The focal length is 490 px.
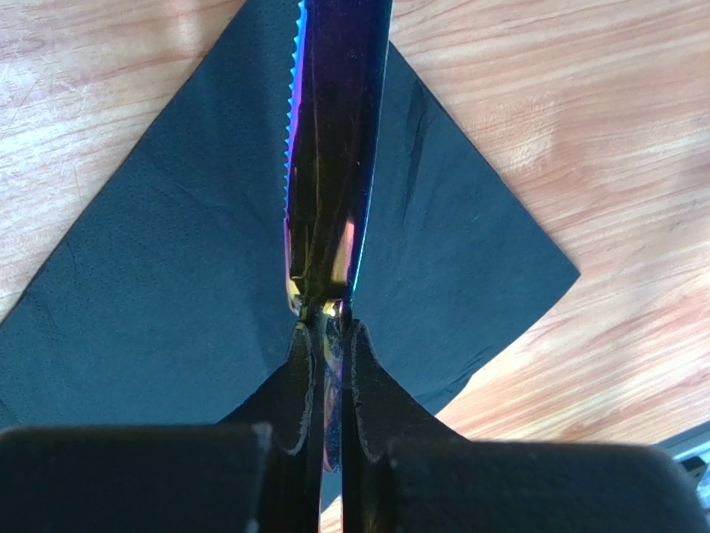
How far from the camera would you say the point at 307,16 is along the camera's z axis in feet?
0.362

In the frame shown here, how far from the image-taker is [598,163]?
20.9cm

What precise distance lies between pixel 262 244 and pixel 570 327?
181 millimetres

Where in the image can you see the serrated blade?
(331, 164)

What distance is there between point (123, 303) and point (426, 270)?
0.118 meters

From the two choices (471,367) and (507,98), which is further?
(471,367)

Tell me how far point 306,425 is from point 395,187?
12.2 cm

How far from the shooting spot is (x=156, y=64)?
0.132m

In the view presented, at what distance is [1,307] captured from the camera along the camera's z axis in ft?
0.504

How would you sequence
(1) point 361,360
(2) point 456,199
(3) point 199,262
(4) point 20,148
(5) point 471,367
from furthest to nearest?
1. (5) point 471,367
2. (2) point 456,199
3. (3) point 199,262
4. (4) point 20,148
5. (1) point 361,360

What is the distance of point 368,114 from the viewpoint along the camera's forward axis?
0.390 feet

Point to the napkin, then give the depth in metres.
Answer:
(156, 299), 0.171 metres

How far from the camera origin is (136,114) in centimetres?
13.7

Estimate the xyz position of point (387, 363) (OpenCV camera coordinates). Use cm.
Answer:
(1.5, 4.6, 23.1)

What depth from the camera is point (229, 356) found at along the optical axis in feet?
0.646

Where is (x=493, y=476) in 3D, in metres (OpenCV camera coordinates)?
(0.009, 0.013, 0.031)

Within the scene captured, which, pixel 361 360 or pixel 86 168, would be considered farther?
pixel 86 168

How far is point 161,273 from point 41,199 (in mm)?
43

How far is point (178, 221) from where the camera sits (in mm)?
159
